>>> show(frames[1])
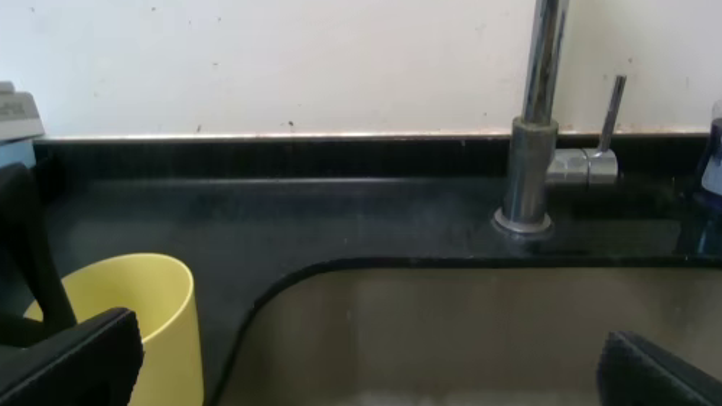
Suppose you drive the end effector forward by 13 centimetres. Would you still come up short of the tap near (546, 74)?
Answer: yes
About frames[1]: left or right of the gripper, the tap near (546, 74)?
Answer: right
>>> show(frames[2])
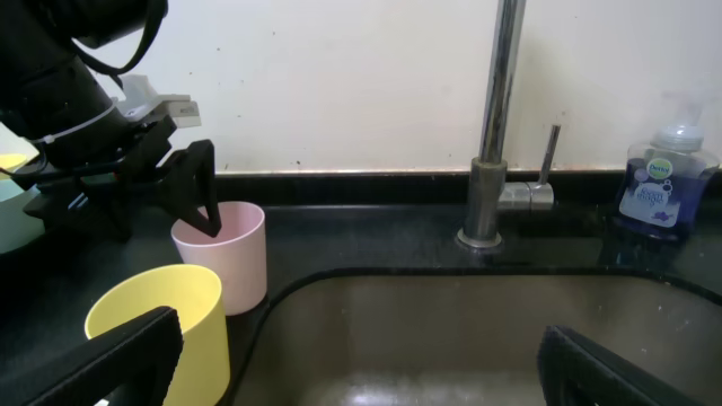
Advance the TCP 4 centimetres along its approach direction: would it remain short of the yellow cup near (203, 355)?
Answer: yes
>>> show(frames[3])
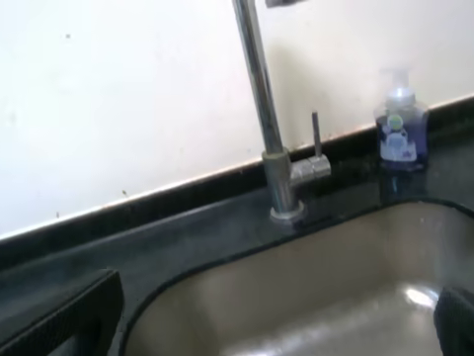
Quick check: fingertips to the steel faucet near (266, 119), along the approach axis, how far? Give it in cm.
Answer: 34.3 centimetres
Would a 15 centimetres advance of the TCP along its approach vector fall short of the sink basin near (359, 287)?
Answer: yes
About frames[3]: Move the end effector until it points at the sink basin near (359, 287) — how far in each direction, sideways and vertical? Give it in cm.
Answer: 11.1 centimetres to the right, 28.1 centimetres down
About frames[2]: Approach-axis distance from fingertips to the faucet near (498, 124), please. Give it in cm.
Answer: 31.2 centimetres
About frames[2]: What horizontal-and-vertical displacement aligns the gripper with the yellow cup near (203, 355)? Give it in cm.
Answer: 9.7 centimetres to the left, 11.4 centimetres down
